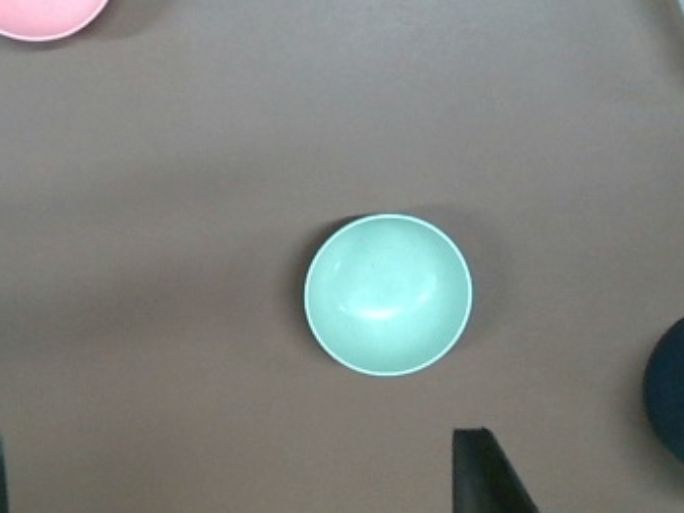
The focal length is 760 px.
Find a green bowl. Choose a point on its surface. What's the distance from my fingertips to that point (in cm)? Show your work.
Where the fingertips would meet: at (231, 441), depth ≈ 16.4 cm
Green bowl: at (388, 289), depth ≈ 65.9 cm
Ahead = object depth - fingertip depth = 65.9 - 16.4 = 49.5 cm
Right of the fingertips ≈ 10.3 cm
Down from the fingertips ≈ 4.9 cm
Total distance = √(ahead² + right² + down²) = √(49.5² + 10.3² + 4.9²) = 50.8 cm
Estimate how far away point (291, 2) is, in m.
0.627
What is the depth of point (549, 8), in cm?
62.7
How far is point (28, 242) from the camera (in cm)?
65.6
